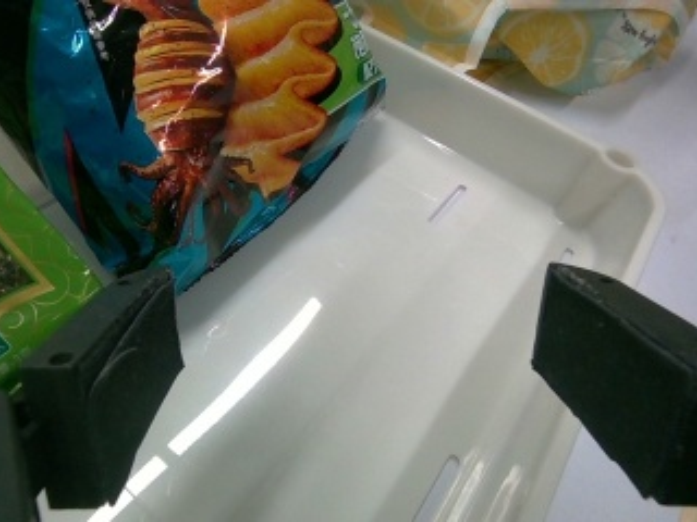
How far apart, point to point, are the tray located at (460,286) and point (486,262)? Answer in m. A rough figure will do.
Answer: roughly 0.02 meters
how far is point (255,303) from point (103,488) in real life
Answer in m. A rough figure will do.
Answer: roughly 0.11 meters
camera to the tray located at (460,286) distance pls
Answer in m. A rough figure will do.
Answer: roughly 0.19 meters
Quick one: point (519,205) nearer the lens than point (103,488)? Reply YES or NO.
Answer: NO
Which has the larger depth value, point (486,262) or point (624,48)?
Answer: point (624,48)
